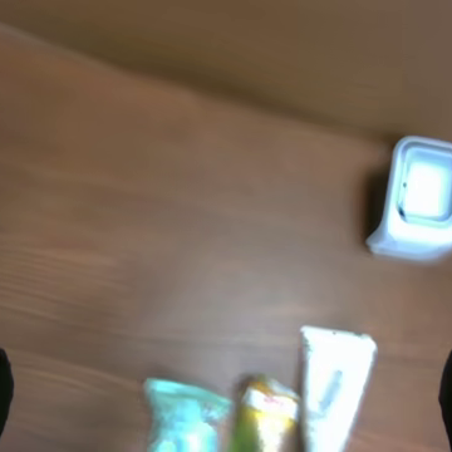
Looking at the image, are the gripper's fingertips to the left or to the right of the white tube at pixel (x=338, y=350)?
Left
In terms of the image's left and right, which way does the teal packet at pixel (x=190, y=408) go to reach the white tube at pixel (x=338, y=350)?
Right
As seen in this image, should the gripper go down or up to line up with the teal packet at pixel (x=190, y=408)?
Down
